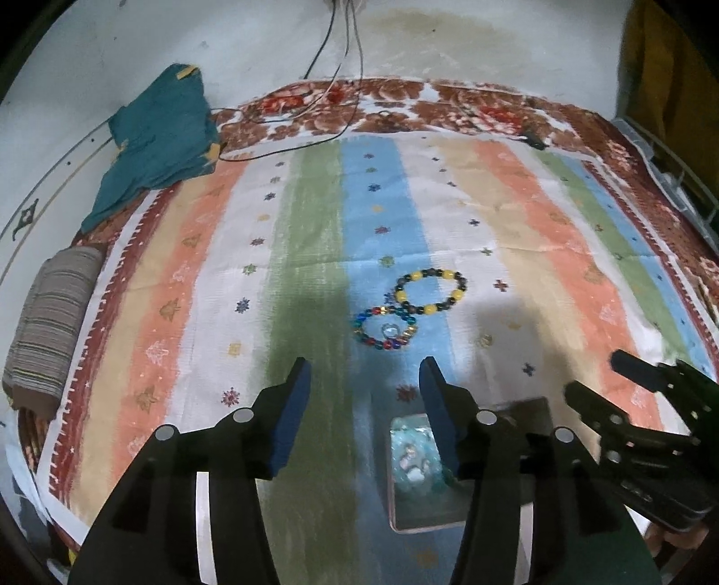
Q: distance between the crumpled teal cloth near 157,144 and the striped cloth near 539,216, in centimetres? Format: JSON
Answer: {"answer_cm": 93.1}
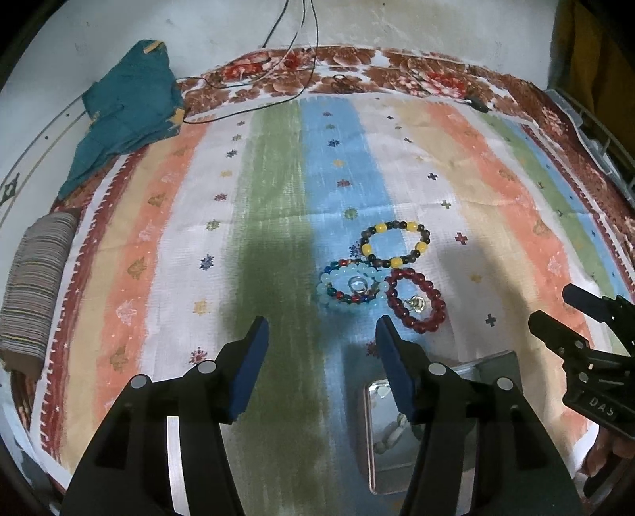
Q: distance between the silver tin near 386,457 and the surface at 435,119, in centimetres? Format: JSON
Answer: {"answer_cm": 63.3}
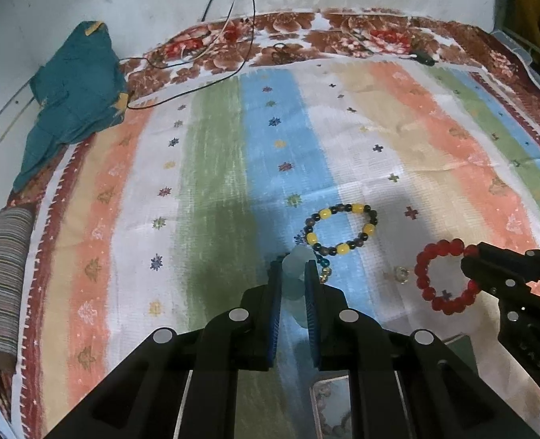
Q: distance between the striped bedspread near 428,138 and the surface at 463,267, in centimetres? Format: JSON
Answer: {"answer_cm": 30.2}
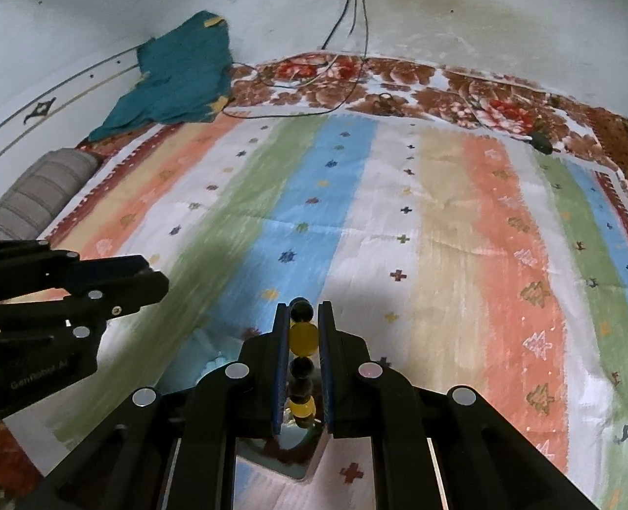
Q: distance between the tray near 304,468 and the surface at 496,272, in centimetres? Format: JSON
Answer: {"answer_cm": 31.7}
